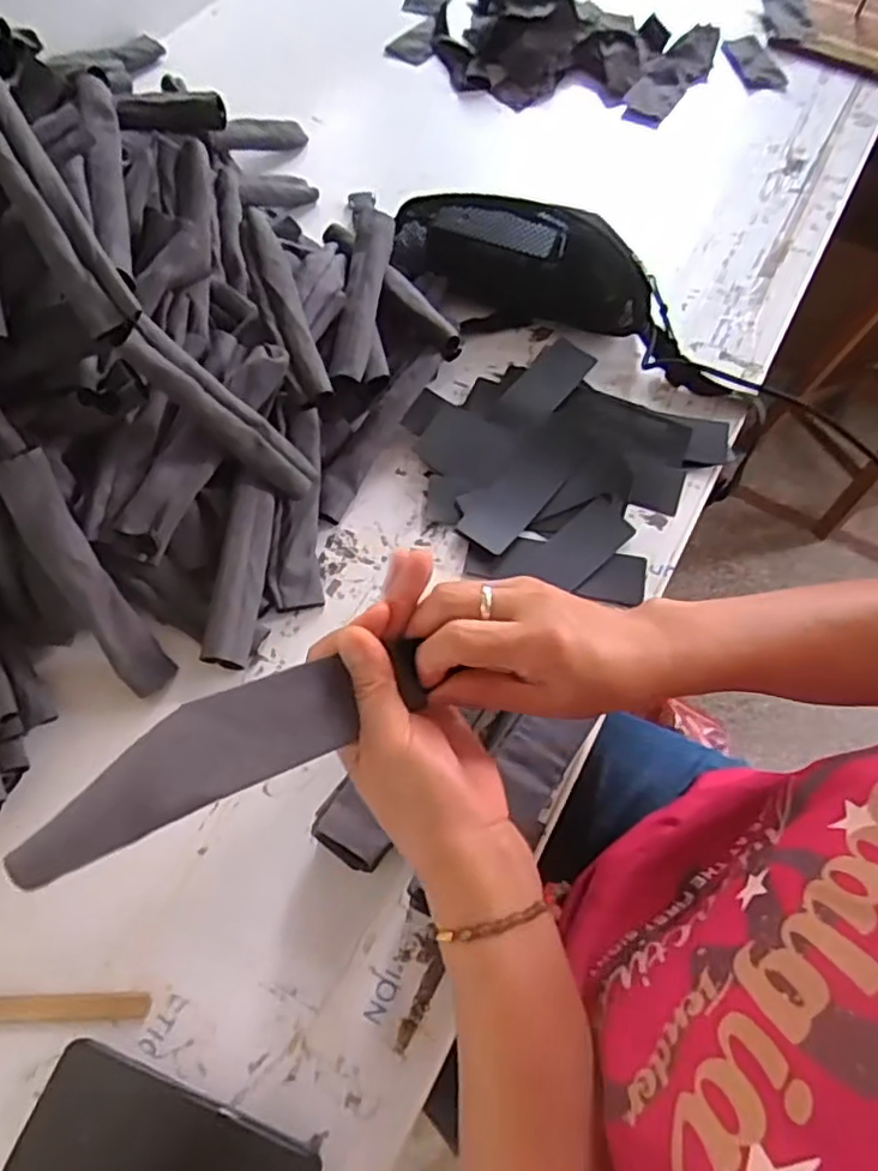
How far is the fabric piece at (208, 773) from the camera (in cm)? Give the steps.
Edge pixels: (5, 858), (414, 668)
True size ≈ 20.2 cm
Apparent size = √((414 - 5)² + (858 - 668)²) = 451 px
Focal length ≈ 720 px
Depth = focal length × true size / apparent size = 720 × 20.2 / 451 = 32.2 cm
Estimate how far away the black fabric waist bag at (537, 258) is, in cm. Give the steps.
Edge pixels: (393, 248), (649, 281)
True size ≈ 25.9 cm
Apparent size = √((649 - 393)² + (281 - 248)²) = 258 px
Depth = focal length × true size / apparent size = 720 × 25.9 / 258 = 72.3 cm
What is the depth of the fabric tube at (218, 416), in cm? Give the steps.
Edge pixels: (129, 334), (309, 491)
True size ≈ 17.2 cm
Apparent size = √((309 - 129)² + (491 - 334)²) = 239 px
Depth = focal length × true size / apparent size = 720 × 17.2 / 239 = 51.8 cm
